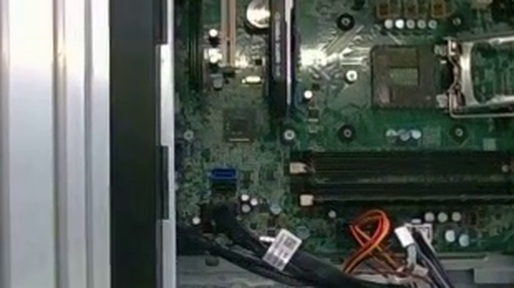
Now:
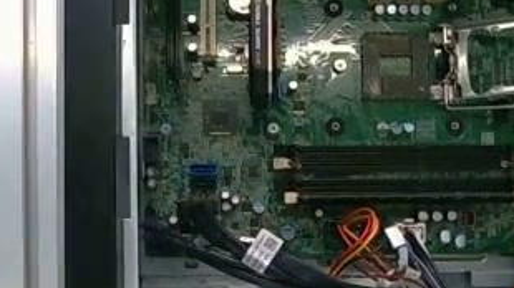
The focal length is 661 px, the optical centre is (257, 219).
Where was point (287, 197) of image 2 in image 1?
[303, 200]
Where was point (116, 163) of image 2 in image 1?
[156, 169]
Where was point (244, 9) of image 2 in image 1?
[262, 23]
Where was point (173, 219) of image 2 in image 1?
[196, 220]
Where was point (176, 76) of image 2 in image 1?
[198, 86]
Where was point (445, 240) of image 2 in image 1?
[449, 240]
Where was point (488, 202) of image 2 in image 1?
[490, 204]
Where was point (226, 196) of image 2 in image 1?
[245, 198]
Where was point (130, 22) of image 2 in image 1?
[168, 42]
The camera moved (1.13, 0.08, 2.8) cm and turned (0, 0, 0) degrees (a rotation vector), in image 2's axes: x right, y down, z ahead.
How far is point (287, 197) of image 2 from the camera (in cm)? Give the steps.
Same point in image 1: (303, 200)
Lens distortion: small
With the camera's turn undone = (303, 200) rotated by (0, 0, 0) degrees = (303, 200)
Parallax in x = 303 - 287 = 16 px
Pixels from centre = 303 - 257 = 46 px
Depth = (focal length * move right - pixels from centre * move ahead) / parallax = (661 * 1.13 - 46 * 2.8) / 16 = (746.93 - 128.8) / 16 = 618.13 / 16 = 38.6 cm
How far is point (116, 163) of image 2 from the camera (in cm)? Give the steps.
Same point in image 1: (156, 169)
Lens distortion: small
With the camera's turn undone = (156, 169) rotated by (0, 0, 0) degrees = (156, 169)
Parallax in x = 156 - 116 = 40 px
Pixels from centre = 156 - 257 = -101 px
Depth = (focal length * move right - pixels from centre * move ahead) / parallax = (661 * 1.13 - (-101) * 2.8) / 40 = (746.93 - (-282.8)) / 40 = 1029.73 / 40 = 25.7 cm
